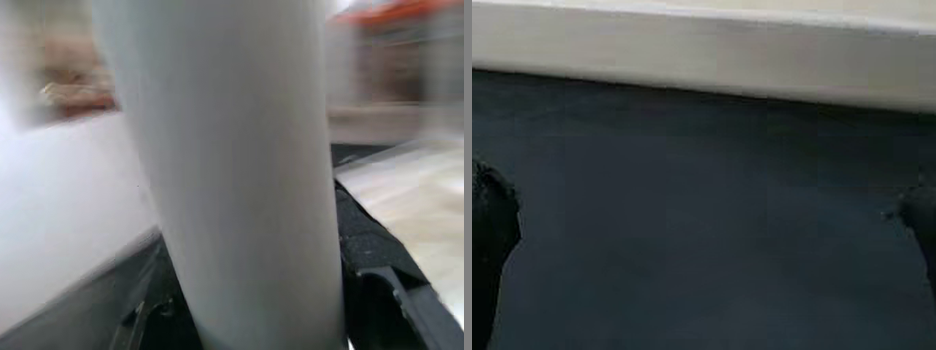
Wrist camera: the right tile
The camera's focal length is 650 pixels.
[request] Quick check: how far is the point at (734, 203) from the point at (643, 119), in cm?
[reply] 5 cm
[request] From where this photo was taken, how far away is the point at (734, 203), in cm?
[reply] 20 cm
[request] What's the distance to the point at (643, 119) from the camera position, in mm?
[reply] 233 mm
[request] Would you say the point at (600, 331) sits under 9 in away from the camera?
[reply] Yes
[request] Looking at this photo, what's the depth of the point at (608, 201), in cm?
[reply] 21 cm
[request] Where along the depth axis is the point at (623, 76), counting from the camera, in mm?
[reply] 240 mm
